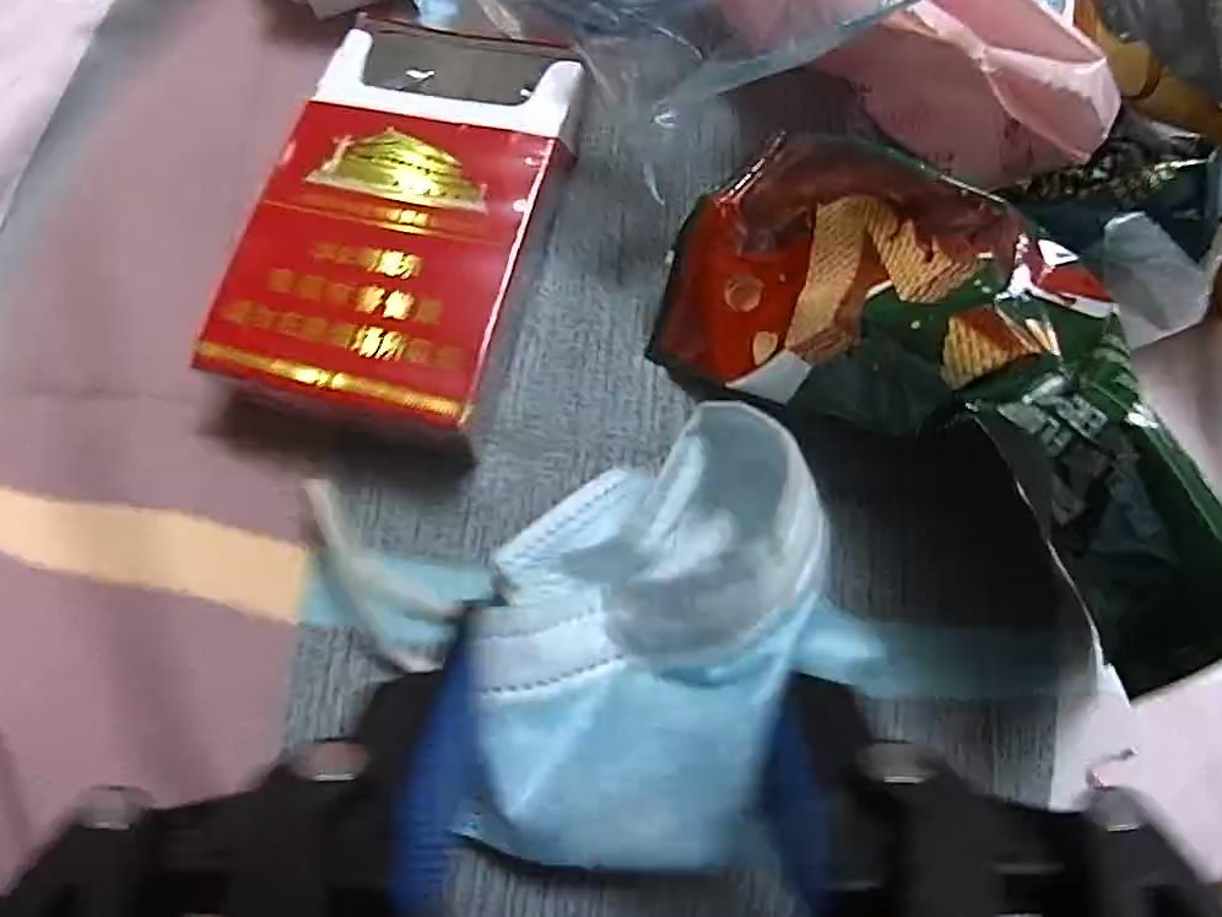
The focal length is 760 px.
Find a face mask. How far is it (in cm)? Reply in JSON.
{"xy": [655, 610], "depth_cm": 11.0}
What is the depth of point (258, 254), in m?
0.132
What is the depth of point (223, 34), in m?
0.190
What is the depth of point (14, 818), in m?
0.101
